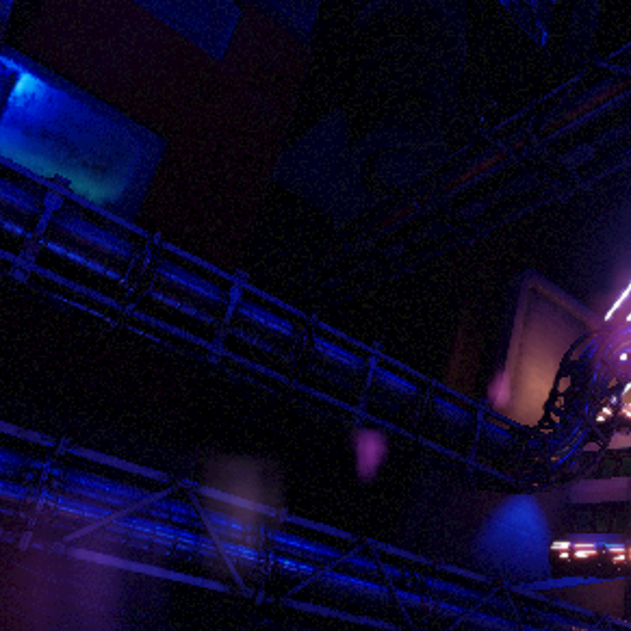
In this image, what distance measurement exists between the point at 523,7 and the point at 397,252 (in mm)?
46226

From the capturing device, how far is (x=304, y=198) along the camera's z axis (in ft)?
173

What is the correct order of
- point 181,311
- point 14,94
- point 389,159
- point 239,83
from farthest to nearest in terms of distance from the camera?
point 389,159 → point 239,83 → point 14,94 → point 181,311

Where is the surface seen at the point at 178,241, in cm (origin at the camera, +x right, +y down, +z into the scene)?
(-544, -283, 3186)

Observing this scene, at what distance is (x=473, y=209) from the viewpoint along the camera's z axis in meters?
25.9

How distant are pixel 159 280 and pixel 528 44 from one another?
5394cm

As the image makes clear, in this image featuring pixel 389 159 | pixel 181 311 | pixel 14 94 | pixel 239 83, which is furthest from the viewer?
pixel 389 159

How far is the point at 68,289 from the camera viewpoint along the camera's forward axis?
19.2 m

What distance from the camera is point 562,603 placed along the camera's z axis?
66.9ft

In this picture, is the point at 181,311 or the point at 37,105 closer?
the point at 181,311

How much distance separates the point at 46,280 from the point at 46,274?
1045mm

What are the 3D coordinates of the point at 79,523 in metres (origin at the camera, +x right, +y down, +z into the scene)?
(-4.59, 4.26, 14.51)

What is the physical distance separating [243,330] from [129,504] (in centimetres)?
699

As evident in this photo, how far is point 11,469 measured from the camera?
1512cm

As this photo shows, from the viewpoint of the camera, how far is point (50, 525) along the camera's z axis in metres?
14.4

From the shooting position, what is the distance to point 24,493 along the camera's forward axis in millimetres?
14264

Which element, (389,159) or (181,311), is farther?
(389,159)

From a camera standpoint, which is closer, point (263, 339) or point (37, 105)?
point (263, 339)

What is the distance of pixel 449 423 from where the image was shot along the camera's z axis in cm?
2449

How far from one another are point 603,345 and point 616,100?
13133 millimetres

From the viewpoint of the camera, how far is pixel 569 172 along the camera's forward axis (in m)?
23.2

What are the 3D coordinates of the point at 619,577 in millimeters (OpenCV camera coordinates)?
(14595, 12648, 30077)

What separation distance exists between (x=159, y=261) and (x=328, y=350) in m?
5.62
